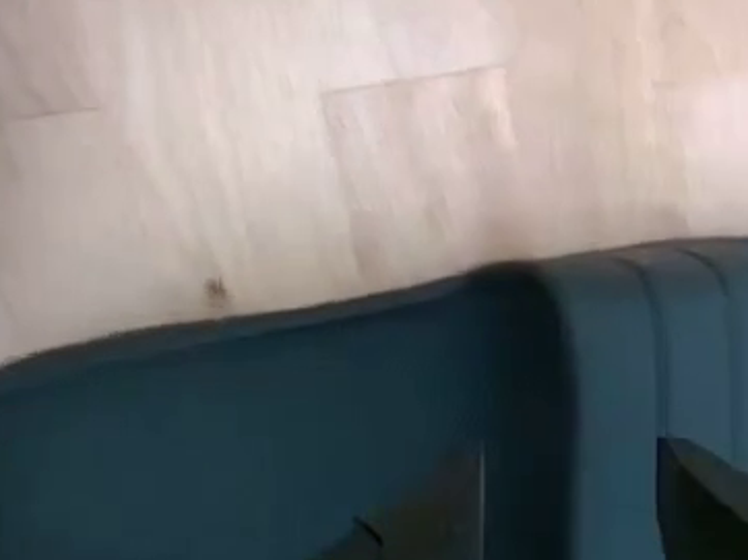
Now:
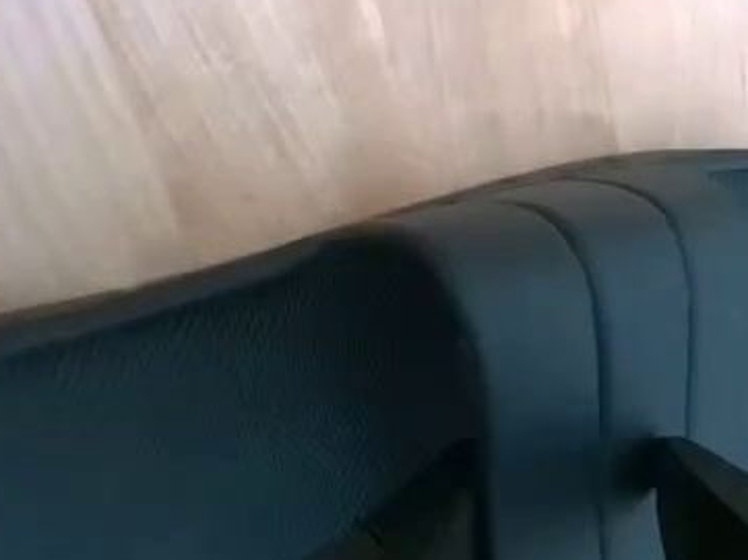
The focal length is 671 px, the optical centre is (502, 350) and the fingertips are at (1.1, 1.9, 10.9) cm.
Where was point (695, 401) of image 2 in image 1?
[740, 435]
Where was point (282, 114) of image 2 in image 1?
[438, 195]
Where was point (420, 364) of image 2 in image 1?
[526, 380]
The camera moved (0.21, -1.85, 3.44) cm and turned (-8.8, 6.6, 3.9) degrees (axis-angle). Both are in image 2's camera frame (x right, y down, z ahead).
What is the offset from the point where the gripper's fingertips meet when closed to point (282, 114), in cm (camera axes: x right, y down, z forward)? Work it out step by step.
Same point in image 1: (438, 195)
Lens distortion: small
Without the rotation = (438, 195) rotated by (8.8, -6.6, -3.9) degrees = (339, 85)
Parallax in x = 339 - 282 = 57 px
Pixels from centre = 339 - 502 = -163 px
Depth = (focal length * move right - pixels from centre * move ahead) / parallax = (671 * 0.21 - (-163) * 3.44) / 57 = (140.91 - (-560.72)) / 57 = 701.63 / 57 = 12.3 cm
Right of the camera = (x - centre x) * depth / focal length = (282 - 502) * 12.3 / 671 = -4.0 cm
Down from the camera = (y - centre y) * depth / focal length = (114 - 350) * 12.3 / 671 = -4.3 cm
Offset = (right, down, depth) - fingertips = (-4.0, -4.3, 12.3) - (1.1, 1.9, 10.9) = (-5.1, -6.2, 1.4) cm
Between the fingers? no
